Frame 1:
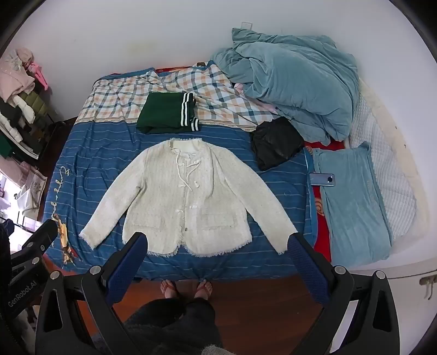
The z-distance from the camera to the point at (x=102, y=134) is 857 mm.
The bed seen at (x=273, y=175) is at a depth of 848 mm.
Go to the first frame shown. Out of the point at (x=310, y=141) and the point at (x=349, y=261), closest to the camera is the point at (x=349, y=261).
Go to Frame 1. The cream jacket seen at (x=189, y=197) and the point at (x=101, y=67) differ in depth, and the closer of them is the cream jacket seen at (x=189, y=197).
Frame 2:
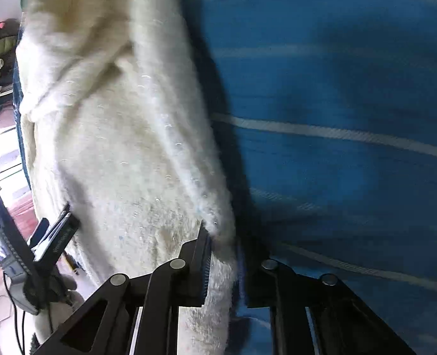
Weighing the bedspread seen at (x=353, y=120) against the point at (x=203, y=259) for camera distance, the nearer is the bedspread seen at (x=353, y=120).
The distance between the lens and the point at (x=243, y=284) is 73 mm.
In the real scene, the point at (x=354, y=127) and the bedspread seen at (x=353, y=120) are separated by 3 mm, point to point.
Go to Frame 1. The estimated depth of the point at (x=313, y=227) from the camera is 720 mm.
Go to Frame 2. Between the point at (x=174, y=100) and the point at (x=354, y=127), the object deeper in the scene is the point at (x=174, y=100).
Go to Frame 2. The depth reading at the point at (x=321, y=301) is 57 mm.
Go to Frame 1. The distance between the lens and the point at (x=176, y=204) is 739 mm.
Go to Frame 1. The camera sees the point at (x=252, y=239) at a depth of 696 mm.
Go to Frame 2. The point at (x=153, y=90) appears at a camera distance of 82 mm.
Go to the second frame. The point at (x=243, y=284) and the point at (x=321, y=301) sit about 33 mm from each other.
